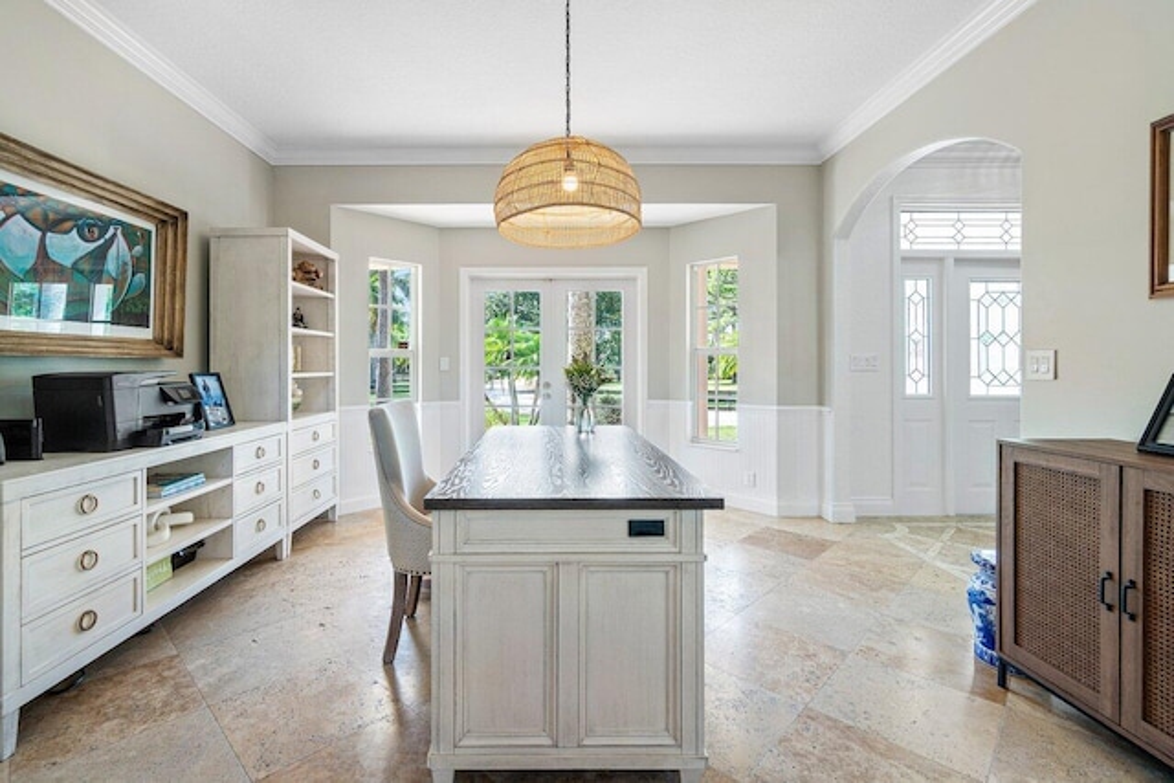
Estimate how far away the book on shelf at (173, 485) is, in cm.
233.6
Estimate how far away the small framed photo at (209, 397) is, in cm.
282.6
